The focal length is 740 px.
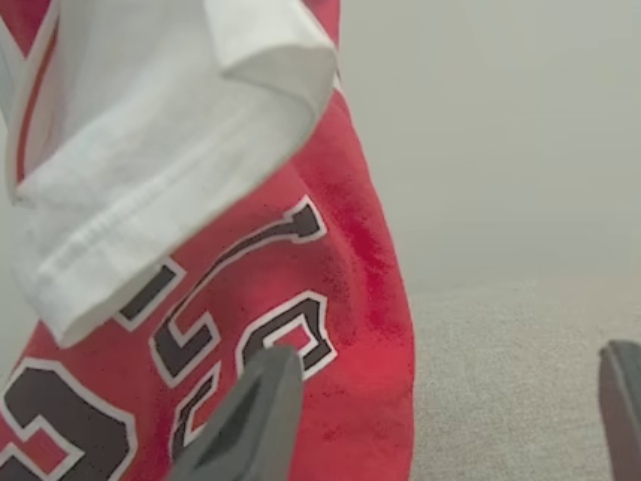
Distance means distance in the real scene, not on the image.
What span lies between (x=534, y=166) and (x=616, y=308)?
34.1 centimetres

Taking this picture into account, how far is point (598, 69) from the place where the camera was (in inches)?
29.31

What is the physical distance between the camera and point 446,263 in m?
0.822

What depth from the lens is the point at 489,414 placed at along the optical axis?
361 millimetres

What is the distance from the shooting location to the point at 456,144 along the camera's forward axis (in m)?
0.777

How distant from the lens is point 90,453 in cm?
20.0

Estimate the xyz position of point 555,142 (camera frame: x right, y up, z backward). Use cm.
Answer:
(24.9, 10.5, -77.2)

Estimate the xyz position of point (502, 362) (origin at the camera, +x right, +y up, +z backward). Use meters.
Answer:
(0.104, -0.070, -0.411)

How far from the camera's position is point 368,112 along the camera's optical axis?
2.525ft

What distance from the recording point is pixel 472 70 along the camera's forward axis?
0.753 meters

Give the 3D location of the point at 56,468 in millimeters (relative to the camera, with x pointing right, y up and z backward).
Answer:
(-69, -61, -203)

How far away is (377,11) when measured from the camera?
2.425ft

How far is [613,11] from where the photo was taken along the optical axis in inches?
28.60
